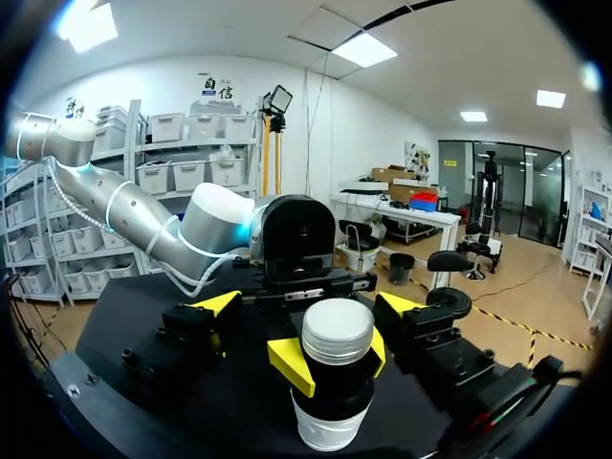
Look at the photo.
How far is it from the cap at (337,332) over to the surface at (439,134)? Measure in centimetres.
585.0 cm
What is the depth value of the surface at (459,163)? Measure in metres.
3.887 m
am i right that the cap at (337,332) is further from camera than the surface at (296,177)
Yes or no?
no
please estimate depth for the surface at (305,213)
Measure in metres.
0.167 m
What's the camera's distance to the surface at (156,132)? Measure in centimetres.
104.9 cm
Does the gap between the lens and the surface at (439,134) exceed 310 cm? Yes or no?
yes
